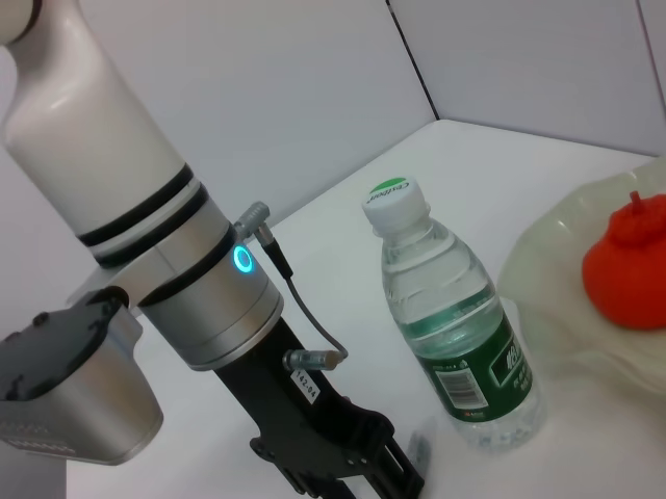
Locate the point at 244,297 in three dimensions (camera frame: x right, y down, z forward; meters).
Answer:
(-0.047, 0.023, 0.311)

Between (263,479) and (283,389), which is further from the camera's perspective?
(263,479)

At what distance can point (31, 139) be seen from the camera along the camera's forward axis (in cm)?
26.1

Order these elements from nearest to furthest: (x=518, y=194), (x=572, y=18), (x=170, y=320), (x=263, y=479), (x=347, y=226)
(x=170, y=320) → (x=263, y=479) → (x=572, y=18) → (x=518, y=194) → (x=347, y=226)

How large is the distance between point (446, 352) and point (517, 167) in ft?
1.27

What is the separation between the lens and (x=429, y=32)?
0.79 metres

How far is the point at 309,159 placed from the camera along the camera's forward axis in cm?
86.2

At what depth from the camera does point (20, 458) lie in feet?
2.73

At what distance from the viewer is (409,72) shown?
872 mm

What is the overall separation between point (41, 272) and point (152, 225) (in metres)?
0.58

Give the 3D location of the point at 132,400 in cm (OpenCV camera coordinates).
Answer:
(-8.2, 6.0, 25.2)

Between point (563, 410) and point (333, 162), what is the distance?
1.809 ft

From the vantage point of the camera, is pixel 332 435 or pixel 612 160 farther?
pixel 612 160

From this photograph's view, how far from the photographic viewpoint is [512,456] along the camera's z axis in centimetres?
38.2

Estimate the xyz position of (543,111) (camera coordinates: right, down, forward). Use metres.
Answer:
(0.217, -0.149, 0.676)

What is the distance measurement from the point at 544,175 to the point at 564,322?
266 mm

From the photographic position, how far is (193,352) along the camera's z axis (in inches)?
12.36

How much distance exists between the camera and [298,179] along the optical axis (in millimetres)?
866

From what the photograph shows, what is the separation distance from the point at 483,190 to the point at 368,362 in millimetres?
257

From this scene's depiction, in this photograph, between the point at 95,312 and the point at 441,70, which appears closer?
the point at 95,312

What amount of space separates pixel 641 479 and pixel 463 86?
56.3 centimetres

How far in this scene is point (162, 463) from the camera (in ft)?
1.78

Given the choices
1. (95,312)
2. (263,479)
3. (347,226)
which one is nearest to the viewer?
(95,312)
